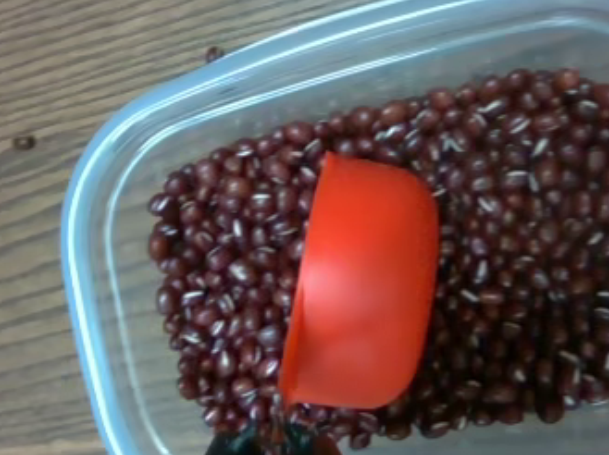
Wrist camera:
**Question:** What is the longest measurement of the orange scoop? Reply in plain English.
**Answer:** Roughly 6 cm.

**Question:** What's the range from the camera to the orange scoop? Reply in plain English.
**Answer:** About 13 cm.

